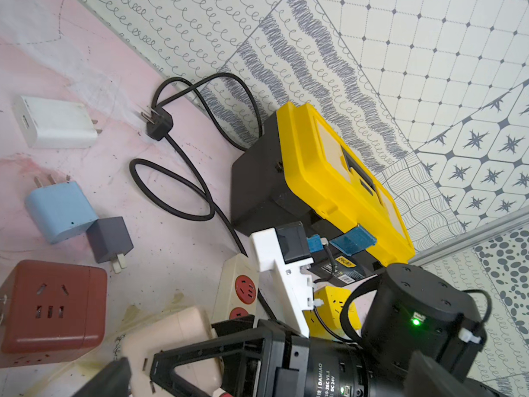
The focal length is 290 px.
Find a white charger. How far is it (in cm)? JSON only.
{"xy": [54, 120], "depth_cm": 29.4}
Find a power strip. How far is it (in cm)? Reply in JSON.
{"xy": [243, 289], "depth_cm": 38.0}
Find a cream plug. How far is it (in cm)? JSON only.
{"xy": [183, 330], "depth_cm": 21.9}
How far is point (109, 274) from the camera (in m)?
0.294
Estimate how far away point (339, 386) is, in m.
0.204
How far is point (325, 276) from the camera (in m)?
0.601
